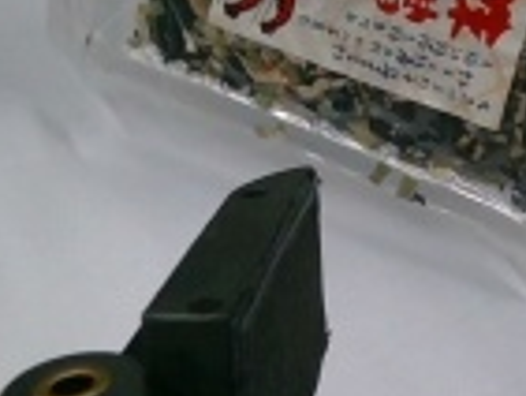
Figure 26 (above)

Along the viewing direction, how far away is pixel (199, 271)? Approximately 3.1 inches.
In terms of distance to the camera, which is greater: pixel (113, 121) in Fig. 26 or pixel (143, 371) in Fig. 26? I think pixel (113, 121) in Fig. 26.
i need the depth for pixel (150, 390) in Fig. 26 2.9 inches from the camera.
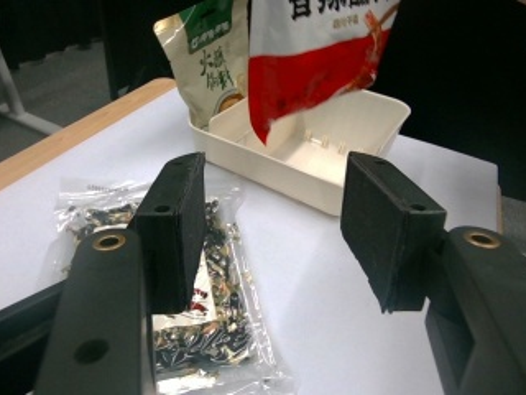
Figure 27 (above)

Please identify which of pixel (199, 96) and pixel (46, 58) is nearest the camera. Pixel (199, 96) is the nearer one.
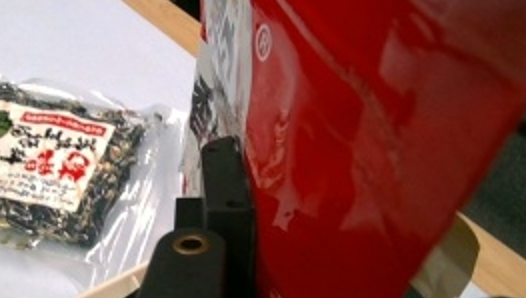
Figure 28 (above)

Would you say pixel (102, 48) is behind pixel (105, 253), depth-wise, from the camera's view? yes
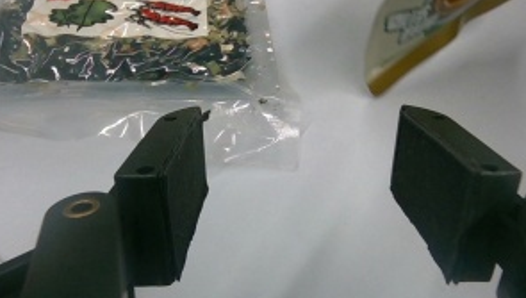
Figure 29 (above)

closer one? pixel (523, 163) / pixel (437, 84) Pretty sure it's pixel (523, 163).
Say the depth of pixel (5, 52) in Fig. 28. 17.6 inches or so.
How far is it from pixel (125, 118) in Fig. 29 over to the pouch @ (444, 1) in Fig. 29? It's about 6.3 inches.
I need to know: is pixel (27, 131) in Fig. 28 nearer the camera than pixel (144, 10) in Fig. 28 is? yes
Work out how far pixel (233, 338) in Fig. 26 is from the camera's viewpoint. I'd estimate 2.8 inches.
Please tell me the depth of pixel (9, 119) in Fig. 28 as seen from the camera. The camera is 14.1 inches from pixel (9, 119) in Fig. 28.
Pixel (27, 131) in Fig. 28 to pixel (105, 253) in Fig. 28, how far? They're about 5.4 inches apart.
